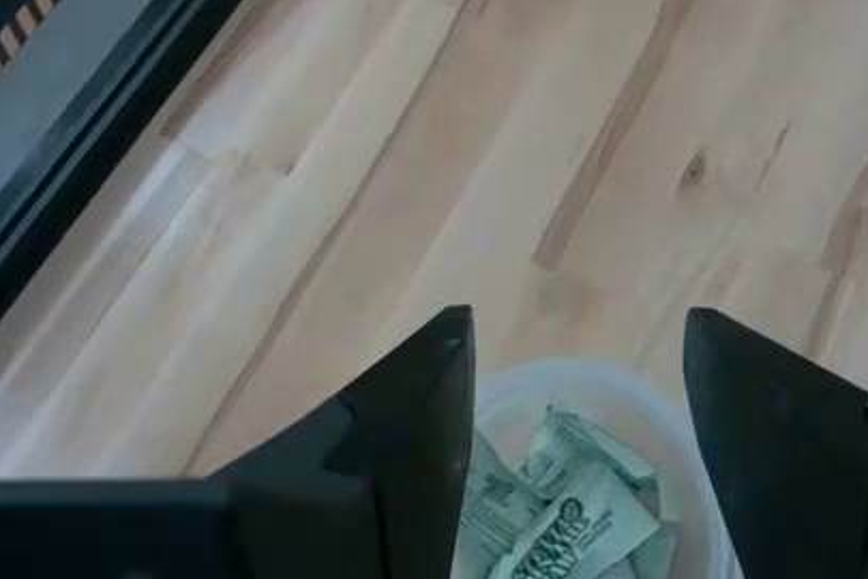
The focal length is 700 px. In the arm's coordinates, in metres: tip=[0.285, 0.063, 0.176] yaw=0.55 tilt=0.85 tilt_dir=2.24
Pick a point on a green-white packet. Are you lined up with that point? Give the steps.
Green-white packet: at (594, 524)
Where the gripper would land if lowered vertically: (607, 469)
Gap right in the image ≈ -0.005 m
Gap up in the image ≈ -0.017 m
Image right, in the arm's axes = (cos(yaw), sin(yaw)) = (cos(0.55), sin(0.55)) = (0.853, 0.523)
Image up, in the arm's axes = (-sin(yaw), cos(yaw)) = (-0.523, 0.853)
Move = gap right × image right + gap up × image up = -0.005 × (0.853, 0.523) + (-0.017) × (-0.523, 0.853) = (0.005, -0.017) m
Target = tip + move = (0.285, 0.063) + (0.005, -0.017) = (0.290, 0.046) m
Distance to move = √(0.005² + (-0.017)²) = 0.018 m
Lined up (within 0.02 m)? 0.018 < 0.02, so yes
